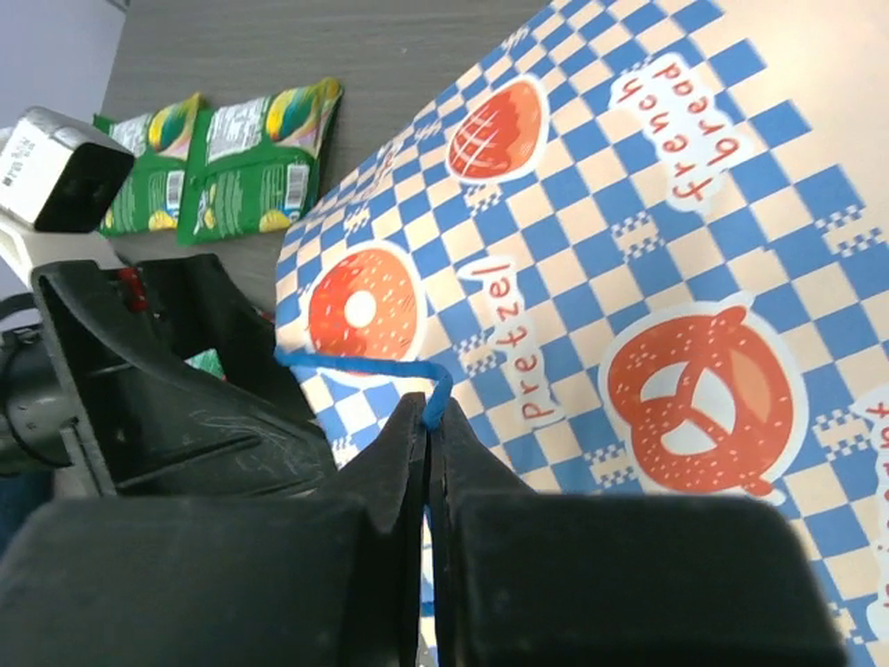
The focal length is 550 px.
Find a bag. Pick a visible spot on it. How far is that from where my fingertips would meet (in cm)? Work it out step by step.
Where the fingertips would meet: at (428, 405), depth ≈ 14.9 cm
Bag: at (156, 138), depth ≈ 54.2 cm
Ahead = object depth - fingertip depth = 54.2 - 14.9 = 39.3 cm
Right of the fingertips ≈ -27.9 cm
Down from the fingertips ≈ -22.0 cm
Distance = √(ahead² + right² + down²) = √(39.3² + (-27.9)² + (-22.0)²) = 53.0 cm
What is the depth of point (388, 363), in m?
0.18
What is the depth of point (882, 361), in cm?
14.3
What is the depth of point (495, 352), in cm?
18.1
